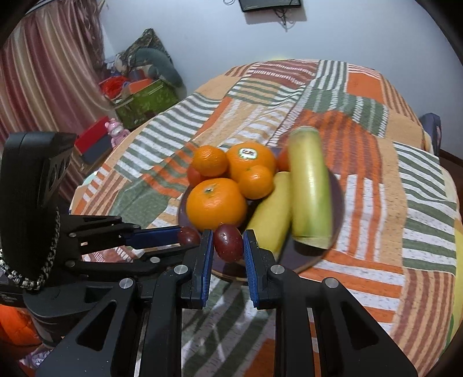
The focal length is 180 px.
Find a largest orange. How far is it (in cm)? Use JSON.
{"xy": [216, 202], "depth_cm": 16.5}
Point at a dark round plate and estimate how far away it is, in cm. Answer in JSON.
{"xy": [298, 257], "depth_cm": 13.8}
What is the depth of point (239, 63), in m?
1.087
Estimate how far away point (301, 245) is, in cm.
14.6
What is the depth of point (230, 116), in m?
0.376
